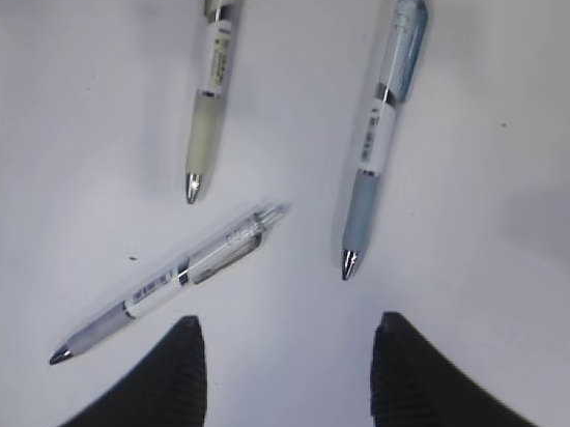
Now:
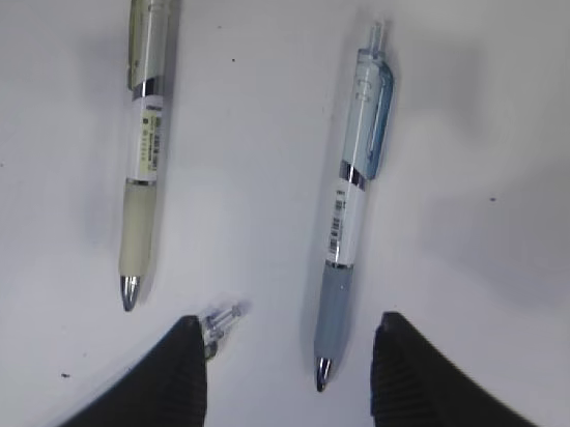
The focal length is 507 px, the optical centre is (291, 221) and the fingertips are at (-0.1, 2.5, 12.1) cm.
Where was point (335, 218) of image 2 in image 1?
[368, 132]
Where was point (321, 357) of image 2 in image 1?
[348, 249]
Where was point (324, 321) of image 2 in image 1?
[353, 219]
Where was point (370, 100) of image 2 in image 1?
[407, 31]
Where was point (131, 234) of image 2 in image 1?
[197, 138]
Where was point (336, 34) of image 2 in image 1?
out of view
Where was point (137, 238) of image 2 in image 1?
[202, 141]
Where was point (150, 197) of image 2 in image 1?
[215, 107]
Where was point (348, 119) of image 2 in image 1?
[387, 46]
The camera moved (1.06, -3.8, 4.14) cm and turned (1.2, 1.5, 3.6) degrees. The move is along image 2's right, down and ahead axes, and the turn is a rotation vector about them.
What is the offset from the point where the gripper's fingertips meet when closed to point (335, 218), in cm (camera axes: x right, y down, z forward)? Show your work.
In image 1: (368, 132)
Lens distortion: small
Corrected for the turn = (368, 132) rotated by (-1.2, -1.5, -3.6) degrees = (349, 139)
Disparity in y = 139 - 218 = -79 px
Pixels from centre = 139 - 221 = -82 px
Depth = (focal length × move down - pixels from centre × move ahead) / disparity = (507 × (-3.8) - (-82) × 4.14) / (-79) = (-1926.6 - (-339.48)) / (-79) = -1587.12 / (-79) = 20.1 cm
Right of the camera = (x - centre x) × depth / focal length = (335 - 291) × 20.1 / 507 = 1.7 cm
Down from the camera = (y - centre y) × depth / focal length = (218 - 221) × 20.1 / 507 = -0.1 cm
From the fingertips = (right, down, depth) - fingertips = (1.7, -0.1, 20.1) - (-0.1, 2.5, 12.1) = (1.8, -2.6, 8.0) cm
Would the fingertips close on that exact spot? no
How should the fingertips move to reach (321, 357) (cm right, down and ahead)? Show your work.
In image 1: (348, 249)
Lens distortion: small
Corrected for the turn = (348, 249) rotated by (-1.2, -1.5, -3.6) degrees = (337, 256)
Disparity in y = 256 - 357 = -101 px
Pixels from centre = 256 - 221 = 35 px
Depth = (focal length × move down - pixels from centre × move ahead) / disparity = (507 × (-3.8) - 35 × 4.14) / (-101) = (-1926.6 - 144.9) / (-101) = -2071.5 / (-101) = 20.5 cm
Right of the camera = (x - centre x) × depth / focal length = (321 - 291) × 20.5 / 507 = 1.2 cm
Down from the camera = (y - centre y) × depth / focal length = (357 - 221) × 20.5 / 507 = 5.5 cm
From the fingertips = (right, down, depth) - fingertips = (1.2, 5.5, 20.5) - (-0.1, 2.5, 12.1) = (1.3, 3.0, 8.4) cm
Would the fingertips close on that exact spot? no
